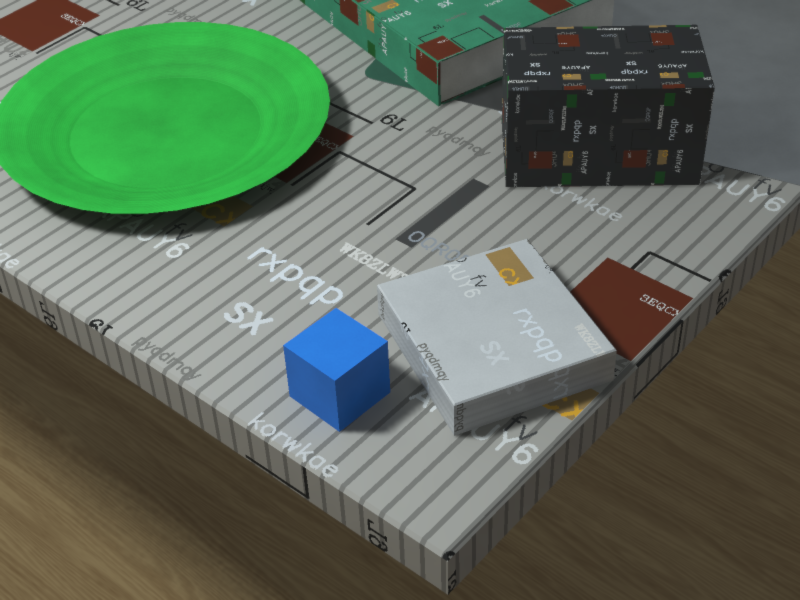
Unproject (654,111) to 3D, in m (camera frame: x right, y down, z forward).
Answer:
(0.146, -0.108, 0.759)

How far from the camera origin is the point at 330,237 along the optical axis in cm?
77.0

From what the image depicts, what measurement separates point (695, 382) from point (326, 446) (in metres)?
1.038

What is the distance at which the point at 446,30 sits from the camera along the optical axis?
870 mm

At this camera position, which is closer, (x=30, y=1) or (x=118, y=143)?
(x=118, y=143)

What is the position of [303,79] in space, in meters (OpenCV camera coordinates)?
(-0.063, -0.144, 0.864)

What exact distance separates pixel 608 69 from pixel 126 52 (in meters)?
0.338

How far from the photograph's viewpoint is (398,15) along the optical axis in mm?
886

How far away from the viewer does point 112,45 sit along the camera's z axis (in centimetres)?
90.2

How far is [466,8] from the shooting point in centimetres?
89.0

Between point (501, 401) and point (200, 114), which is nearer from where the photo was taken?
point (501, 401)

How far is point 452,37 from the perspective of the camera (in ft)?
2.832

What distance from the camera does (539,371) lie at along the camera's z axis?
0.652m

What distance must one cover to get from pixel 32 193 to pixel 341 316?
253mm

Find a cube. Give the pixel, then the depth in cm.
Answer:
(337,369), 63.8 cm

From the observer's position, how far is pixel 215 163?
0.820 meters

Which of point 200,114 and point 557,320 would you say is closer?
point 557,320

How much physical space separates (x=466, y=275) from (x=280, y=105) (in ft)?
0.716
